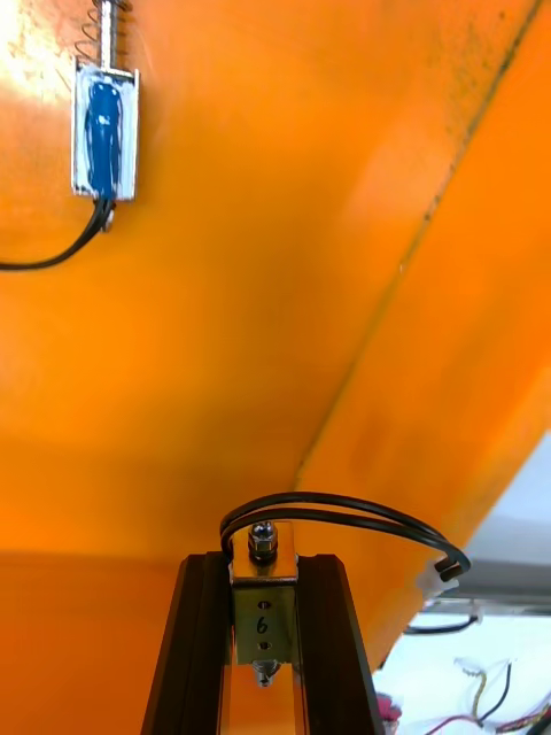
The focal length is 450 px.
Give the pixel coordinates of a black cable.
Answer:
[347,520]

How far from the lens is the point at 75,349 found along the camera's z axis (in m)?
0.146

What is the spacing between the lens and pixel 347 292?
16.2 centimetres

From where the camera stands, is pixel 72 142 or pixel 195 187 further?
pixel 195 187

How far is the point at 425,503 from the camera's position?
0.436 ft

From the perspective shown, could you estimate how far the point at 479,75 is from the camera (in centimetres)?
13.9

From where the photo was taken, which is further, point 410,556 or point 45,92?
point 410,556

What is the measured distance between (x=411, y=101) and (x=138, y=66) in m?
0.081

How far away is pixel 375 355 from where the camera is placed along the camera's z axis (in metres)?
0.170

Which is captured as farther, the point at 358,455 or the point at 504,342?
the point at 358,455

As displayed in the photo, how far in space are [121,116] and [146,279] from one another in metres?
0.047

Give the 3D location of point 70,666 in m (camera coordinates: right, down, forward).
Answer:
(-0.066, 0.106, 0.152)

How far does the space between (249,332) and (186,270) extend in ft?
0.103

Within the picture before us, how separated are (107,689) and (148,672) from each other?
0.049ft

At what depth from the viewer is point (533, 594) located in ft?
0.849

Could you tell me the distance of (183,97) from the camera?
12.1 cm

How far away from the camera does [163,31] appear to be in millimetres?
114

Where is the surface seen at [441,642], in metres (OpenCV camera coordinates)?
(0.118, 0.191, 0.297)
